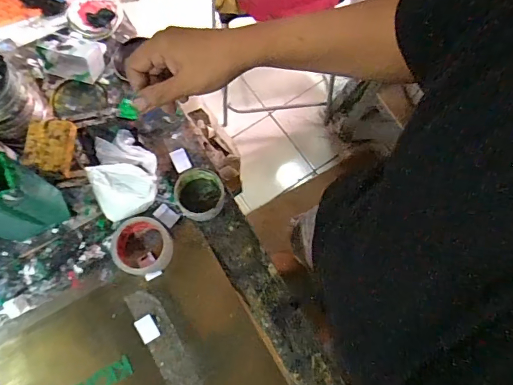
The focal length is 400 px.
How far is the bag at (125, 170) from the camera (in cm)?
70.3
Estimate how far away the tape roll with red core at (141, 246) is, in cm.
66.2
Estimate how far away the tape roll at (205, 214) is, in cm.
70.1
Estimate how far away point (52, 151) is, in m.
0.675
